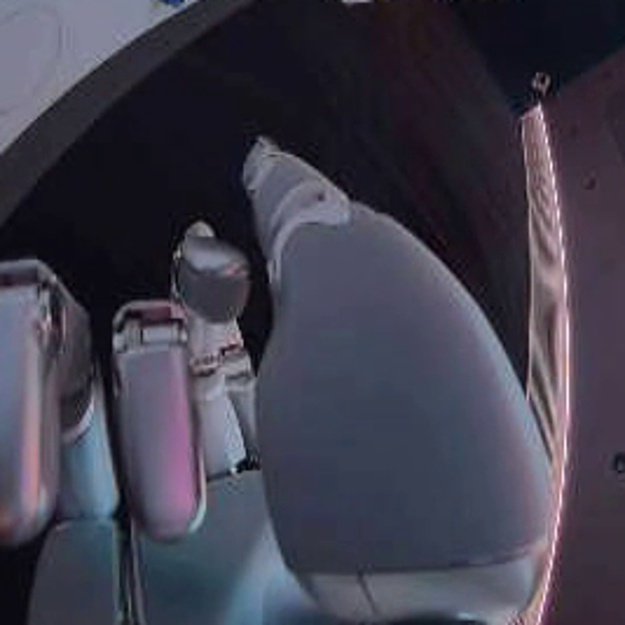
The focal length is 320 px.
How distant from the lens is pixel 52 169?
0.727 feet

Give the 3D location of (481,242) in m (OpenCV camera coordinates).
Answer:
(0.823, -0.260, 1.392)

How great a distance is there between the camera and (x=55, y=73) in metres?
0.147

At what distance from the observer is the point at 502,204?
1.658 metres

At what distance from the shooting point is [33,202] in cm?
21.2

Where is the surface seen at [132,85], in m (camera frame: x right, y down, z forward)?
(-0.199, -0.200, 0.274)

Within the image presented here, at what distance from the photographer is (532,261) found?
1920 millimetres

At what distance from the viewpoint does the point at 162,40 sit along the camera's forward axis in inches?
10.76

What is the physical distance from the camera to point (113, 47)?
0.191 m

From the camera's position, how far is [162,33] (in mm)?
264

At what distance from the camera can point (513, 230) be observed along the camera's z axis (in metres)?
1.759
